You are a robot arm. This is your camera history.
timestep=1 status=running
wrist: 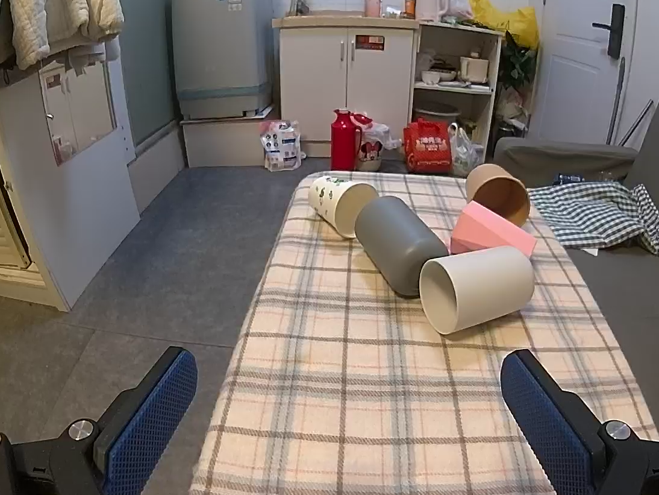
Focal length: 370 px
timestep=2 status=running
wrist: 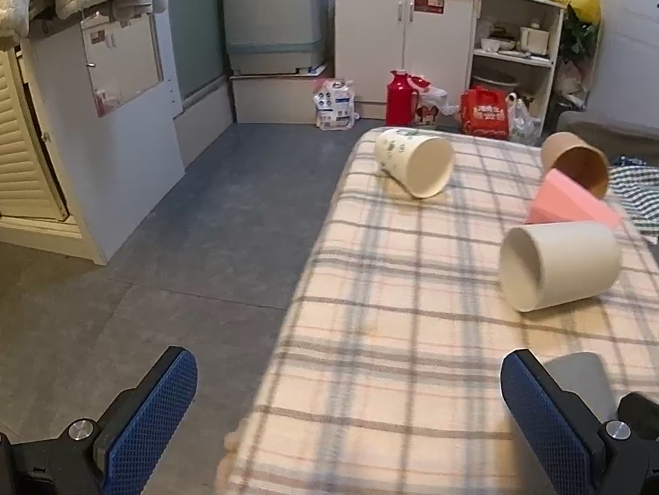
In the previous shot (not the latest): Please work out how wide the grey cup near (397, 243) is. 7.0 cm
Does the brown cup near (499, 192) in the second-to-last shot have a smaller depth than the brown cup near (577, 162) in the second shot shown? Nope
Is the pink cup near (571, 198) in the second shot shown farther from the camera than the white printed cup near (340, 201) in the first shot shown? Nope
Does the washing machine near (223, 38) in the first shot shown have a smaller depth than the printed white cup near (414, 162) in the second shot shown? Nope
